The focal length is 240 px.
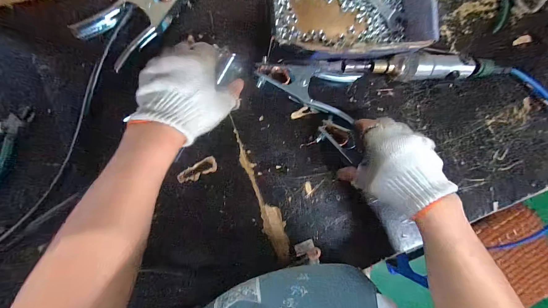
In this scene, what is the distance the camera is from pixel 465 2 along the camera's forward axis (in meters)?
0.444

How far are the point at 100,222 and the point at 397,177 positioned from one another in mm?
310

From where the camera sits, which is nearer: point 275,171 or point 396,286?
point 275,171

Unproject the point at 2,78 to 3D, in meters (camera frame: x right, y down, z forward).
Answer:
(-0.353, -0.098, 0.316)

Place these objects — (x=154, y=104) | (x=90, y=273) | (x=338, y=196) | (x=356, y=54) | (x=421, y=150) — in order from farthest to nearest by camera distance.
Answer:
(x=338, y=196), (x=356, y=54), (x=421, y=150), (x=154, y=104), (x=90, y=273)

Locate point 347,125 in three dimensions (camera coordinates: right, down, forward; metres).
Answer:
(0.113, -0.044, 0.375)

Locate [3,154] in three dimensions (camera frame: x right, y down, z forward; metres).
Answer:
(-0.348, 0.001, 0.313)

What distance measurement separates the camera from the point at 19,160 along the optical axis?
1.041 ft

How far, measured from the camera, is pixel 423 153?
0.991ft

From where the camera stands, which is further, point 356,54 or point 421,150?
point 356,54

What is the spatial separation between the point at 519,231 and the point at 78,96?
1.183 m

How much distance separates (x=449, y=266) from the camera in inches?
11.42

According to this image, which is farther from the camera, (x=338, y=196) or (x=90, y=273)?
(x=338, y=196)

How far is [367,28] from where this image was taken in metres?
0.401

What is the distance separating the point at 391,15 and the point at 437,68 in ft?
0.377

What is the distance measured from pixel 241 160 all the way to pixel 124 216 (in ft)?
0.565

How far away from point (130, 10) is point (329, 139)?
33.1 cm

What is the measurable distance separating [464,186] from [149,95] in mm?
507

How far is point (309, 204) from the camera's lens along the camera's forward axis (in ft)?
1.253

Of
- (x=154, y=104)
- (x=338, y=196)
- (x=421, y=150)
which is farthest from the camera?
(x=338, y=196)

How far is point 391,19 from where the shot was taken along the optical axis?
0.405m

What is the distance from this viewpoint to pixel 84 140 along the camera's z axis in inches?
12.85

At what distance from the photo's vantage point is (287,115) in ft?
1.246
